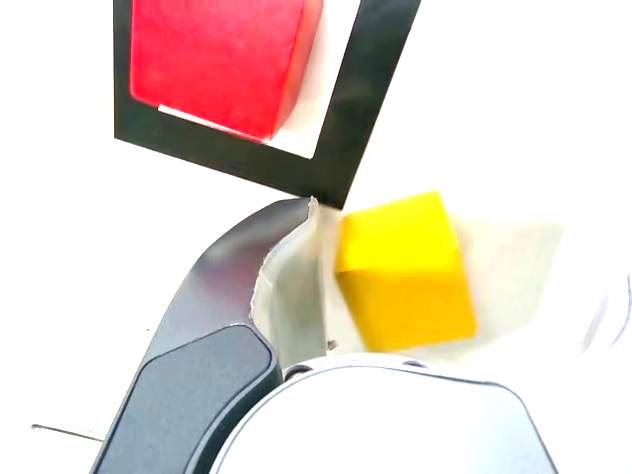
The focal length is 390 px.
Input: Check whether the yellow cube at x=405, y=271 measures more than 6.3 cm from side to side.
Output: no
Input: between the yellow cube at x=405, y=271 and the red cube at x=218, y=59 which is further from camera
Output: the yellow cube
